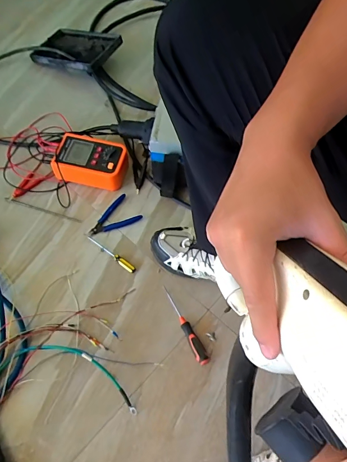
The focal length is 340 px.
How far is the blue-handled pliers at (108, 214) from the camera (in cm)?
78.5
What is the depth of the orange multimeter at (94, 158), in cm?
82.5
